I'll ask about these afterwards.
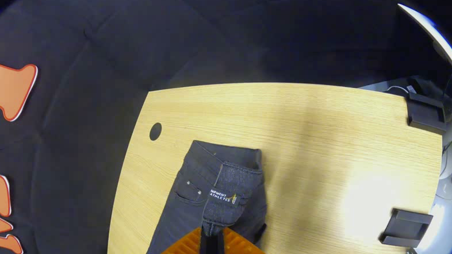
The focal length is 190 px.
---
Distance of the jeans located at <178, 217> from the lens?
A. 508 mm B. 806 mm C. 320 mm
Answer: C. 320 mm
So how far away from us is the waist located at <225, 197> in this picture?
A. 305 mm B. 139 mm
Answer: B. 139 mm
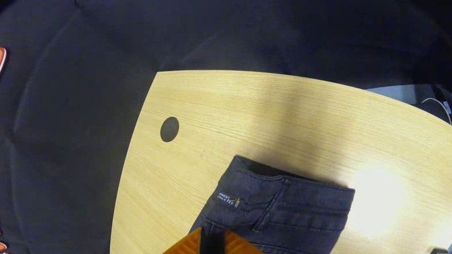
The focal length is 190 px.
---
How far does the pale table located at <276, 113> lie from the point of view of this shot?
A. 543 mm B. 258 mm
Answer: B. 258 mm
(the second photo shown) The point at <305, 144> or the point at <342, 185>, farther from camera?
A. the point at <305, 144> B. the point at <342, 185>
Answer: A. the point at <305, 144>
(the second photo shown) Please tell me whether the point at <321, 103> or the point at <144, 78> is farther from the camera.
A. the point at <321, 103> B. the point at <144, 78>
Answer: B. the point at <144, 78>
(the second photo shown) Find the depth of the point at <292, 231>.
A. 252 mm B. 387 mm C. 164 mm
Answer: C. 164 mm
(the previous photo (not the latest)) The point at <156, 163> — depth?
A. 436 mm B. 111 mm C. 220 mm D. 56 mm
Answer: A. 436 mm
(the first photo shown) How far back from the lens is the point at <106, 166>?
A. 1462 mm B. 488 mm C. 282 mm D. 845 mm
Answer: B. 488 mm
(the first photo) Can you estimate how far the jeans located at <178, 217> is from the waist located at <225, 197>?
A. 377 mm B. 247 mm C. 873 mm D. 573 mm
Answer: B. 247 mm
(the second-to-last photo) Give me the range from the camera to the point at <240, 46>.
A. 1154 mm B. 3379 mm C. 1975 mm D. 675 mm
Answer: D. 675 mm
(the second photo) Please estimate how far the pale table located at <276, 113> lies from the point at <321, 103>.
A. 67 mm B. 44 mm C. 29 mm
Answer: A. 67 mm
